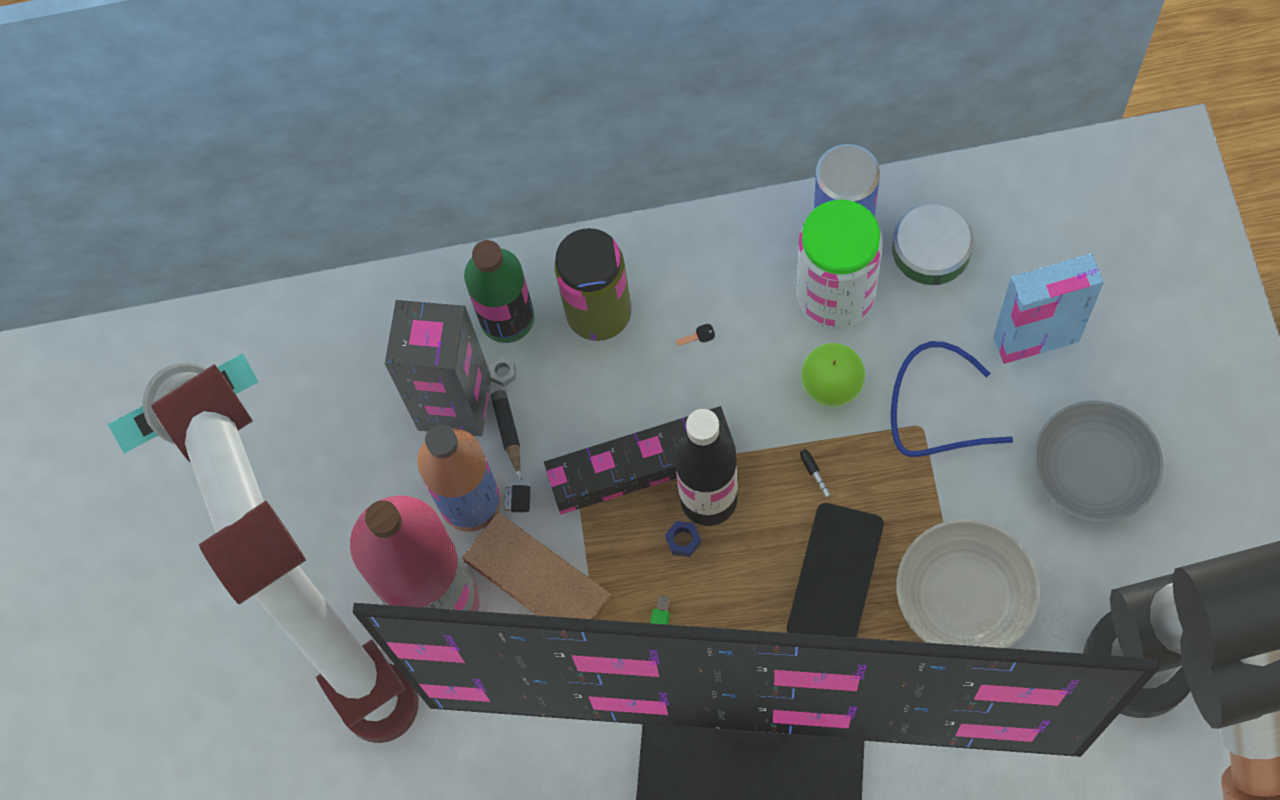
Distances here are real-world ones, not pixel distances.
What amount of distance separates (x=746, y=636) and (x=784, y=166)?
1.118m

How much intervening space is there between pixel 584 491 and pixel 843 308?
32.9cm

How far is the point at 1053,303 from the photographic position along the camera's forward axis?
6.313ft

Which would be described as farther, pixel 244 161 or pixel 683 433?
pixel 244 161

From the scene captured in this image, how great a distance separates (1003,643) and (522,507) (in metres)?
0.508

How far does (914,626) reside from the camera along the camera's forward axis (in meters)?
1.928

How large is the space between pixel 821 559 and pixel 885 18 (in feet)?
2.053

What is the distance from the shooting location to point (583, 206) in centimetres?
247.4

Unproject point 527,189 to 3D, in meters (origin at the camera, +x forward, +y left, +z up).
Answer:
(2.403, 0.139, 0.260)

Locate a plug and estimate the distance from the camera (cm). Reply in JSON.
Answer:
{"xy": [517, 498], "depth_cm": 202.5}

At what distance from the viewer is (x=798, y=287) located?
2.050 m

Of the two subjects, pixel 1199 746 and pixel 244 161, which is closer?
pixel 1199 746

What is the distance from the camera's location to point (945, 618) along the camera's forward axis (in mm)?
1959

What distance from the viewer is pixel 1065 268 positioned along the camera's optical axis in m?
1.916

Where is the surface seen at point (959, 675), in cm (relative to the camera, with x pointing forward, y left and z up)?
(151.2, -24.8, -21.4)

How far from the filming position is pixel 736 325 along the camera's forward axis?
208.7 cm

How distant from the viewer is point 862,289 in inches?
78.34
